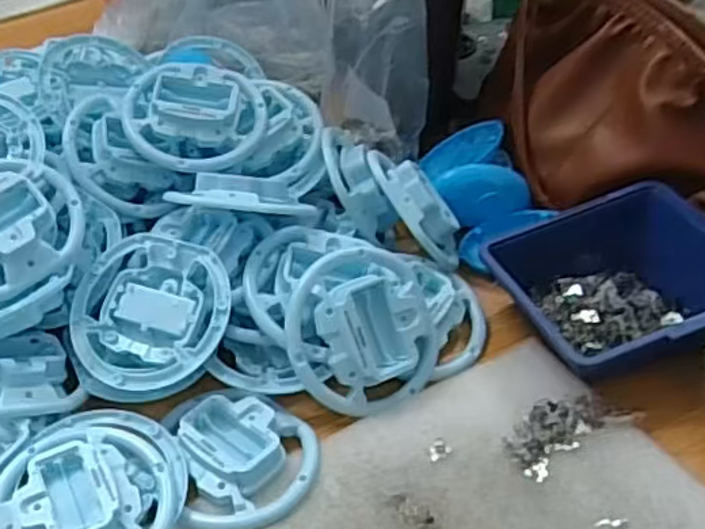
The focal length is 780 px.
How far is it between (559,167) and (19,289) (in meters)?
0.40

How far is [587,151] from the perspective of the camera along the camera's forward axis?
0.60 metres

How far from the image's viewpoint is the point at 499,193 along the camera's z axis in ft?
2.02

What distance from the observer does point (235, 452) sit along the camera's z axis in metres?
0.45

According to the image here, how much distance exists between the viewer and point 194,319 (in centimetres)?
47.3

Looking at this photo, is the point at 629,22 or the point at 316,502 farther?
the point at 629,22

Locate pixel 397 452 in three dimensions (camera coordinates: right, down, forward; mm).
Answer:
(25, 111, 469)

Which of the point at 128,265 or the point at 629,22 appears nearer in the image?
the point at 128,265

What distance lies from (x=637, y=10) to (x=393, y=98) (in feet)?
0.57

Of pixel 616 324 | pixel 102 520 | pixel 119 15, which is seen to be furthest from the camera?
pixel 119 15

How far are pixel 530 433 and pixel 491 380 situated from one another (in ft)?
0.15

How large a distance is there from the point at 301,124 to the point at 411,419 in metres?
0.23

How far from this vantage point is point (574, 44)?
0.61 m

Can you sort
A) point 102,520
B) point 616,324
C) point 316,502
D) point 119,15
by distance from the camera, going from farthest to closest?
point 119,15 → point 616,324 → point 316,502 → point 102,520

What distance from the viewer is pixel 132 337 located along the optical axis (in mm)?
480

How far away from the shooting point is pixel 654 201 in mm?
573

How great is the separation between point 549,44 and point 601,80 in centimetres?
4.7

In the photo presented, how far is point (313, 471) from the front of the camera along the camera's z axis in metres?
0.45

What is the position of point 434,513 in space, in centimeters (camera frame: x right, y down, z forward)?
(4.3, 13.6, 43.7)

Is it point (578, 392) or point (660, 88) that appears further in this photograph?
point (660, 88)

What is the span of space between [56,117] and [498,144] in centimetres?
33.9

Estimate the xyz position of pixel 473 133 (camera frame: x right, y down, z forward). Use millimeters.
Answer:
(94, -105, 656)

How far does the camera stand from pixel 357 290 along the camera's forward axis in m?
0.49
